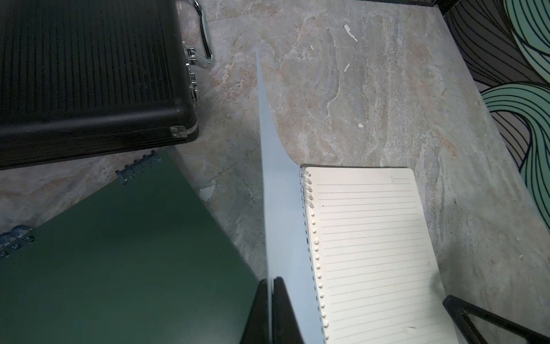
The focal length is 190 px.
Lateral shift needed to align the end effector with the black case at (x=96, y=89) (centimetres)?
15 cm left.
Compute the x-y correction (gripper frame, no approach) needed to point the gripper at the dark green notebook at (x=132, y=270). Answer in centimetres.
Go 13 cm left and 7 cm down.
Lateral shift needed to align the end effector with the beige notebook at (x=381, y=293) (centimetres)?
13 cm right.
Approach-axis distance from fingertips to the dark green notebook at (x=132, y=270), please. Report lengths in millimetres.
About 65 mm, forward only.
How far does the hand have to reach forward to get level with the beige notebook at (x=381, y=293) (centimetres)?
Roughly 9 cm.
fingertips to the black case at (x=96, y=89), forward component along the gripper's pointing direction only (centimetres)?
Approximately 12 cm.
